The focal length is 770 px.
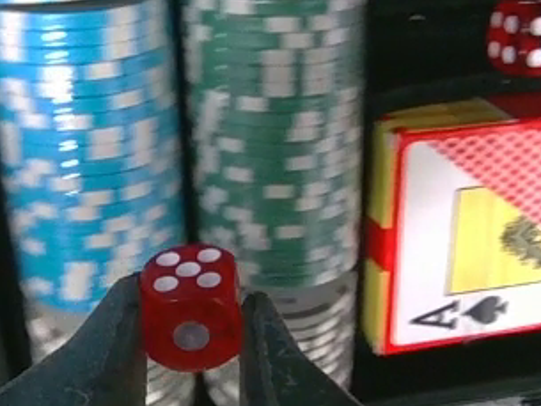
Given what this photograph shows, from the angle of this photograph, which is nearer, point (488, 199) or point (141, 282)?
point (141, 282)

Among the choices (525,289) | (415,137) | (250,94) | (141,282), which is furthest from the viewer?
(525,289)

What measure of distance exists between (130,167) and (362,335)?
0.091m

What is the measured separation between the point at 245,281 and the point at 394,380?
0.201ft

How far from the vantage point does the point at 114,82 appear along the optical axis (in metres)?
0.150

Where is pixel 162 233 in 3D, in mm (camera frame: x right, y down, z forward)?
(-24, 7, 172)

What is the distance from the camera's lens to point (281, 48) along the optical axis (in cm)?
15.4

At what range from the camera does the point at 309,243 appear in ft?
0.575

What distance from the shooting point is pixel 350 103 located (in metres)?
0.168

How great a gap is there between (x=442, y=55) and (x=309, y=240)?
60 mm

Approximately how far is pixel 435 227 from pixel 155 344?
0.109 metres

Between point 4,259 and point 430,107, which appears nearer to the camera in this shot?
point 4,259

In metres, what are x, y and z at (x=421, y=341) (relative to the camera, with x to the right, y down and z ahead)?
(0.041, 0.038, 0.213)

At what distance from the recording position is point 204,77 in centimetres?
16.3

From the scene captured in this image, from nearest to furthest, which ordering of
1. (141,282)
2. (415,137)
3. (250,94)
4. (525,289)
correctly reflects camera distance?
(141,282) < (250,94) < (415,137) < (525,289)

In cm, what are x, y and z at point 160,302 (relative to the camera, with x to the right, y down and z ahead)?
(-1.8, 1.6, 12.5)

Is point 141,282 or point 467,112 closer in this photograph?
point 141,282

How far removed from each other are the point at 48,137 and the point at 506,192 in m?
0.115

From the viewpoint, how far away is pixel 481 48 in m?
0.197

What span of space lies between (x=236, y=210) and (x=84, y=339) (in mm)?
70

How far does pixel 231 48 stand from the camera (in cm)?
15.6

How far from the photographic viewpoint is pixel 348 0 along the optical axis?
157 millimetres

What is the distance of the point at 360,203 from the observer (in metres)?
0.201
